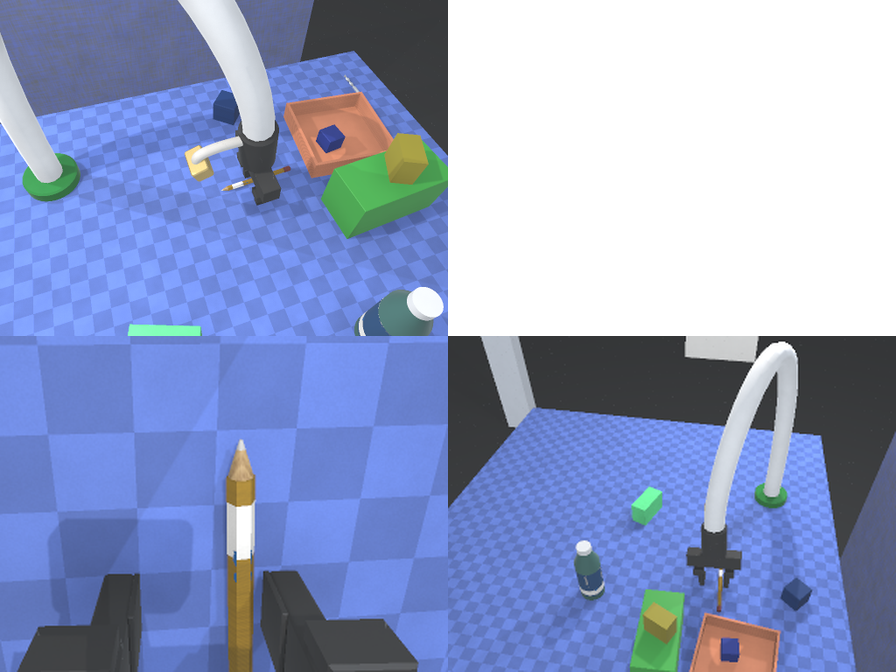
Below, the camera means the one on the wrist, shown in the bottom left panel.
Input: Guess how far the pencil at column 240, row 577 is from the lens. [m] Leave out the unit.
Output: 0.15
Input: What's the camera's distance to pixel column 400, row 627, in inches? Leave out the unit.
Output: 7
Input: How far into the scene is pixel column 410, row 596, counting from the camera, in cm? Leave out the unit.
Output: 18
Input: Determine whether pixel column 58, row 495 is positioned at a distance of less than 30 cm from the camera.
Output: yes
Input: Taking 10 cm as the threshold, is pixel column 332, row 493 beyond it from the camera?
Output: yes
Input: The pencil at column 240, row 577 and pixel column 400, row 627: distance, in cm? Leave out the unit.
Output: 8
